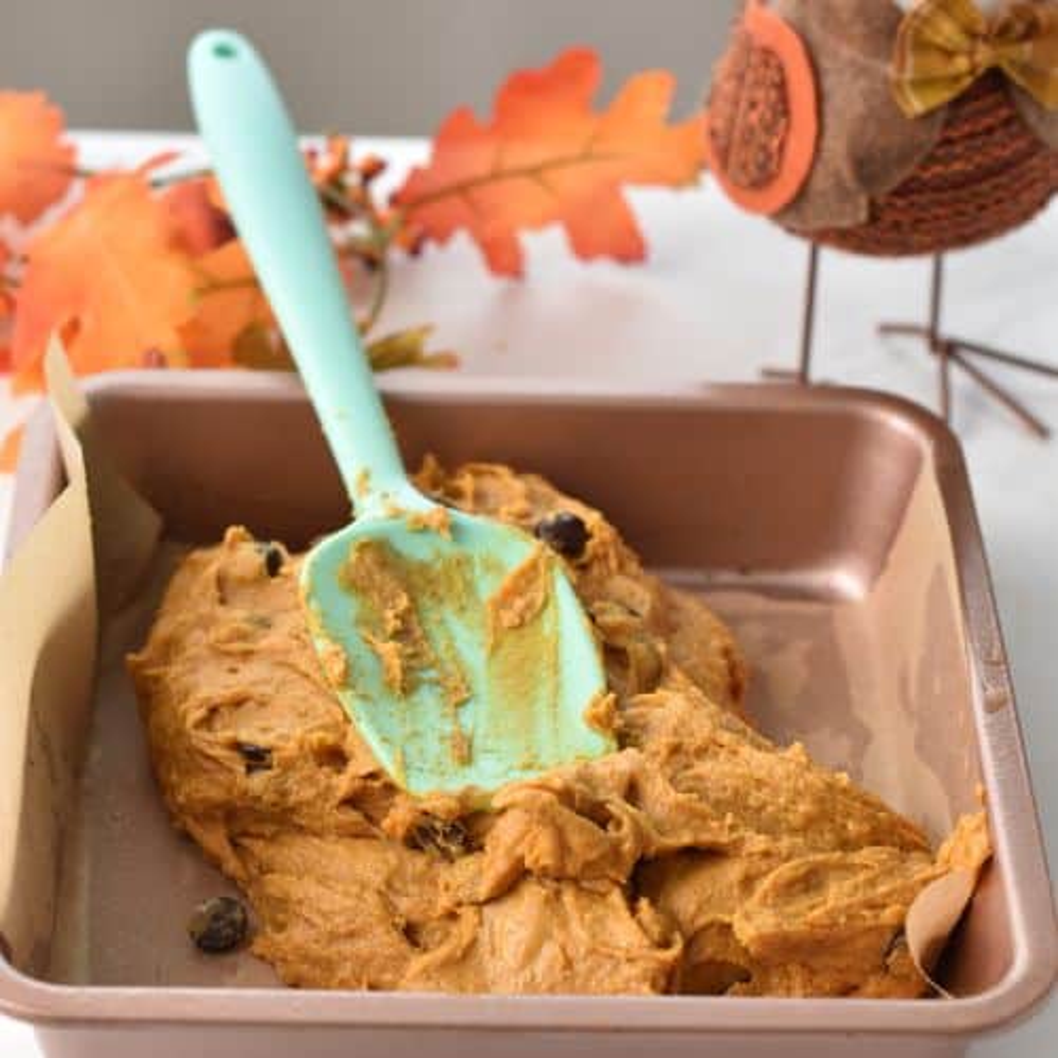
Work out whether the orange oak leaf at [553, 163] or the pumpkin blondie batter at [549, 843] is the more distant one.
The farther one is the orange oak leaf.
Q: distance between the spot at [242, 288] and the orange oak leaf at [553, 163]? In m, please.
Close to 0.106 meters.
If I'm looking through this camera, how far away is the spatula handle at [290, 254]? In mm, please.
Depth: 804 millimeters.
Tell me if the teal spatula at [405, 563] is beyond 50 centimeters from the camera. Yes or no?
Yes
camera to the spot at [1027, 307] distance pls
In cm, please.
The camera is 91.1 centimeters from the spot at [1027, 307].
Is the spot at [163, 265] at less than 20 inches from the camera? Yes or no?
No
